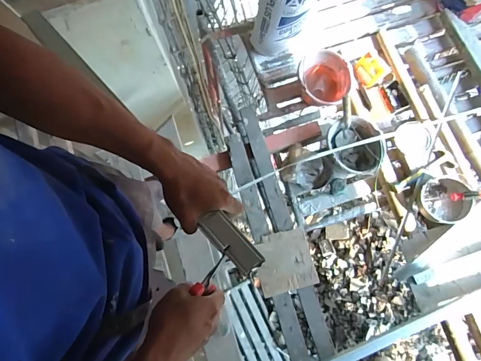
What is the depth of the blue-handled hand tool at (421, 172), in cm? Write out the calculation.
Opposite edges: (391, 186), (453, 158)
Actual size across the view ~ 28.9 cm
Apparent size = sqrt((453 - 391)**2 + (186 - 158)**2) = 68 px
Focal length ~ 330 px
Distance from the camera = focal length * actual size / apparent size = 330 * 28.9 / 68 = 140.2 cm
